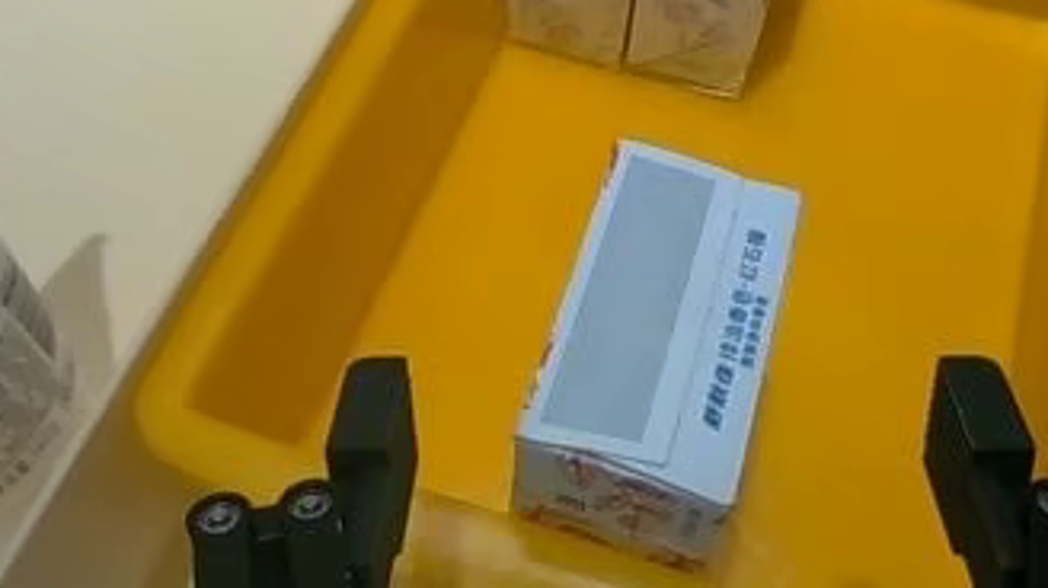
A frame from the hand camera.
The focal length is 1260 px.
Kindly provide the distance between the small white carton at <631, 448> and the yellow tray at <963, 55>.
Options: 8.9 inches | 4.6 inches
8.9 inches
The small white carton at <631, 448>: how wide?
Options: 6.0 inches | 2.8 inches | 1.3 inches
1.3 inches
Quick question, how long is the small white carton at <631, 448>?
Options: 4.6 inches | 2.6 inches
2.6 inches
Which sits closer to the camera, the yellow tray at <963, 55> or the small white carton at <631, 448>, in this frame?
Options: the small white carton | the yellow tray
the small white carton
